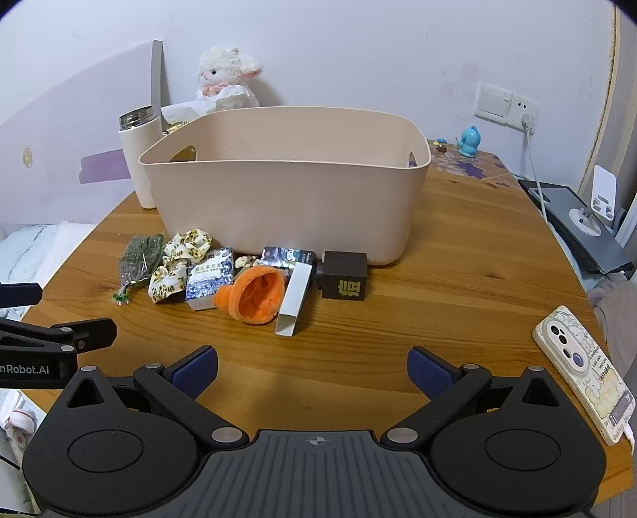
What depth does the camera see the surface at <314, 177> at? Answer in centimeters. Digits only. 22.7
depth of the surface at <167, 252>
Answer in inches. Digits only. 11.4
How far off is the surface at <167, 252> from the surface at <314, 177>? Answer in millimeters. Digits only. 178
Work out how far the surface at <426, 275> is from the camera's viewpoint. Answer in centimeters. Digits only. 29.8
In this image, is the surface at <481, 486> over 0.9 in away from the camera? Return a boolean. True
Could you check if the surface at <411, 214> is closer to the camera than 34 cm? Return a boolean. True
